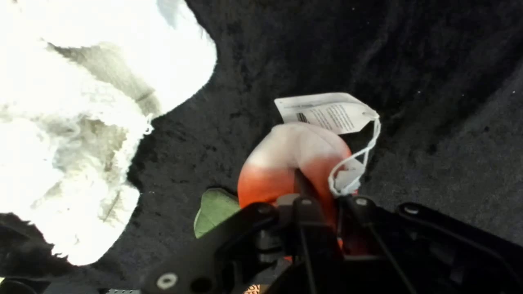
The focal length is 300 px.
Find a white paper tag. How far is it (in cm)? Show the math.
Position in the image: (335, 111)
Edges: (283, 119), (372, 109)
Apparent size = sqrt((372 - 283)^2 + (119 - 109)^2) = 90 px
Actual size: about 5.3 cm
Depth = focal length * actual size / apparent size = 300 * 5.3 / 90 = 17.7 cm
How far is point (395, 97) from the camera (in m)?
0.174
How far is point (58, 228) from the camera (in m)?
0.180
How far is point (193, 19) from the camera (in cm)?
15.2
